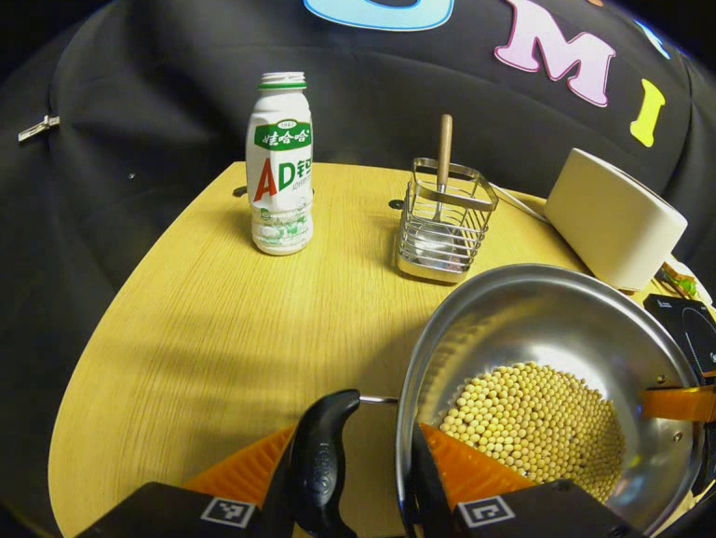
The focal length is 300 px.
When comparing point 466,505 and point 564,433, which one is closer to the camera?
point 466,505

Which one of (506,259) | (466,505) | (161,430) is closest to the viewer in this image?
(466,505)

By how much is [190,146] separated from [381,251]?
48.7 centimetres

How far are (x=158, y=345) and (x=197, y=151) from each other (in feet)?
1.66

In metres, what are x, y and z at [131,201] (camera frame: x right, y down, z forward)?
(-0.502, -0.187, 0.516)

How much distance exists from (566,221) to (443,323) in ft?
1.39

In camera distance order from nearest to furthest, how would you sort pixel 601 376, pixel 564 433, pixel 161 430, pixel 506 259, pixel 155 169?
pixel 161 430, pixel 564 433, pixel 601 376, pixel 506 259, pixel 155 169

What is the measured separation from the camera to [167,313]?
208 mm

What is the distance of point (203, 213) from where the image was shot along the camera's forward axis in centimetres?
34.5

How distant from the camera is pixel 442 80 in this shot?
487 mm

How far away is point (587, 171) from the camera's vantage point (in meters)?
0.35

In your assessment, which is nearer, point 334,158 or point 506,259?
point 506,259

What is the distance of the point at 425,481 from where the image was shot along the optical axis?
7.6cm

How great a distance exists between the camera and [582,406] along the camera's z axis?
0.17 metres

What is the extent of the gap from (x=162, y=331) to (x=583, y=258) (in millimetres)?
531

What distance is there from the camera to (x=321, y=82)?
47.9 cm

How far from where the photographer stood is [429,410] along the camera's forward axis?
0.526 feet

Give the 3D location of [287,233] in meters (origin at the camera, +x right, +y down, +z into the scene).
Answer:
(-0.067, -0.039, 0.278)

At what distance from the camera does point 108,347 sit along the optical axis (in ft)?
0.55

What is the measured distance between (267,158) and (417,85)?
0.46 m

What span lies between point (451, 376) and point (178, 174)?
64.7 cm

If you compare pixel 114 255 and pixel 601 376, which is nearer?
pixel 601 376

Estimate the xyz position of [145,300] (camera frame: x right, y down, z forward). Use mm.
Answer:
(-186, 26, 215)
